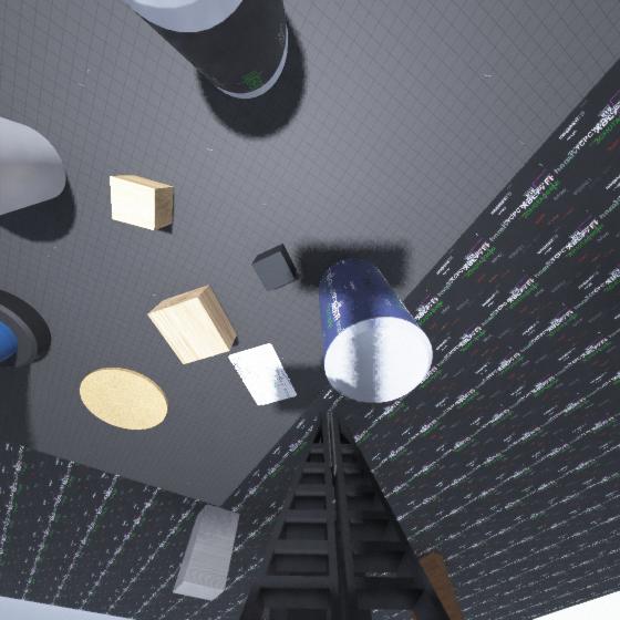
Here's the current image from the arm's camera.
What is the direct line distance between the spot at pixel 286,146 and the can at 369,334, in cm? No need to be exact. Use a full sentence. -> Measured in 3D, the distance from the spot at pixel 286,146 to the can at 369,334 is 17cm.
Of the spot at pixel 390,247 and the card at 262,374, which has the smaller depth? Use a full sentence. -> From the camera's viewpoint, the closer of the spot at pixel 390,247 and the card at 262,374 is the spot at pixel 390,247.
What's the depth of the can at 369,334 in this frame, in cm? No need to be exact. Use a full sentence. -> The distance from the camera to the can at 369,334 is 15cm.
distance from camera to the cube at 275,267, in cm? No need to be exact. Use a full sentence. -> The camera sees the cube at 275,267 at a depth of 23cm.
